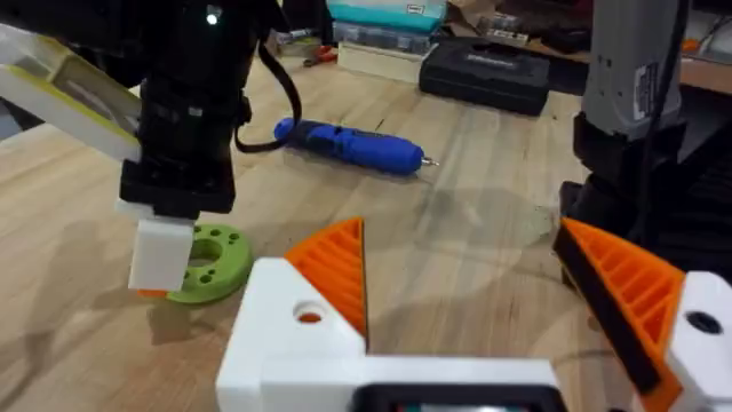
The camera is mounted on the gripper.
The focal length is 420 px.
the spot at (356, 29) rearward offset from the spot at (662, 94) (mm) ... 539
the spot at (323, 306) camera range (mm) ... 110
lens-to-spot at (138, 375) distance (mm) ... 300
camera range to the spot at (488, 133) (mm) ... 679
